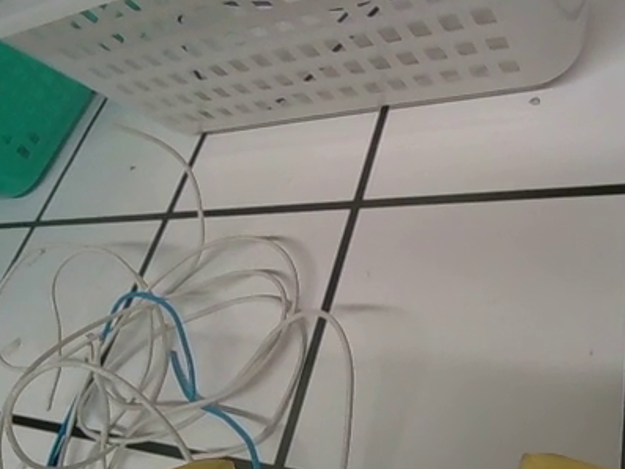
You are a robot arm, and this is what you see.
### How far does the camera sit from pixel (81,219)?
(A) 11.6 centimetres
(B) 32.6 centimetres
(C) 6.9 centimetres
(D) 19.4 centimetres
(B) 32.6 centimetres

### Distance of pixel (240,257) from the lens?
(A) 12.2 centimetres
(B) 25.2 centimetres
(B) 25.2 centimetres

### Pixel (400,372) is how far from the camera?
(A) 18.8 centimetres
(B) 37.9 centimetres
(A) 18.8 centimetres

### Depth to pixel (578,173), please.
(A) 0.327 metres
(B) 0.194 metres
(B) 0.194 metres

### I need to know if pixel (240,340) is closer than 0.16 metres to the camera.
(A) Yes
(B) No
(B) No

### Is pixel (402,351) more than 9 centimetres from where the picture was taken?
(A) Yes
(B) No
(A) Yes

